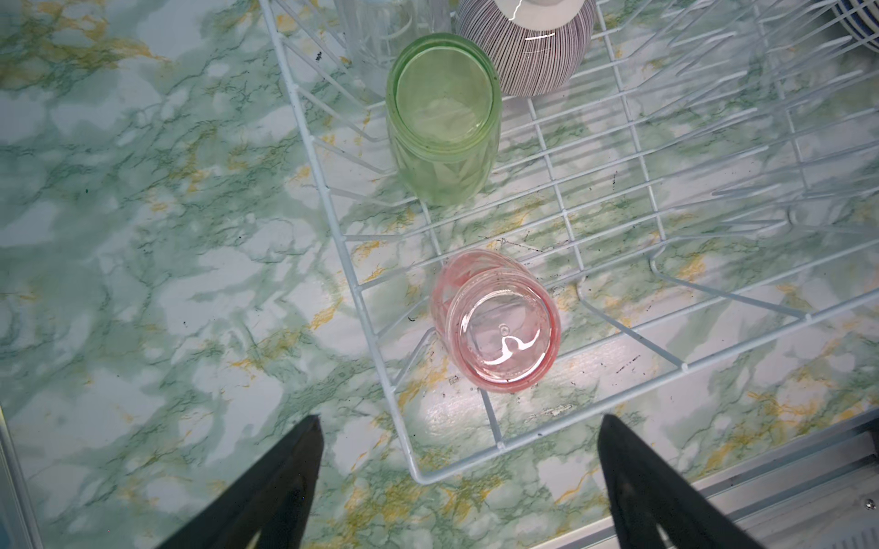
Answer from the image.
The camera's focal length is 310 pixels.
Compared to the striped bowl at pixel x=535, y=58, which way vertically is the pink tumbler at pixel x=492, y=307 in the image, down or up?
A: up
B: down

B: down

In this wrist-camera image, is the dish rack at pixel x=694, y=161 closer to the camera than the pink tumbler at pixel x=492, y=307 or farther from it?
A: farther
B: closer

A: farther

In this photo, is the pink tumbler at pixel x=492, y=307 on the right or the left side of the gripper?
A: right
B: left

A: right

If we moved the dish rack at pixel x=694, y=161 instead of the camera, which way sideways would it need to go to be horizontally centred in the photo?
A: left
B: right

A: left

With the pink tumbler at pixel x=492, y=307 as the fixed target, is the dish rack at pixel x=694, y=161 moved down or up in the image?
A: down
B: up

A: down

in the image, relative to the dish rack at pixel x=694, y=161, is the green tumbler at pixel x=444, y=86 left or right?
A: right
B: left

B: left

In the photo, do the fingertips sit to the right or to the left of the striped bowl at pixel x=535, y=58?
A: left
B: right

A: left

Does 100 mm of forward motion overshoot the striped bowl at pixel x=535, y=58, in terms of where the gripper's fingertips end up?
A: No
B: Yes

A: No

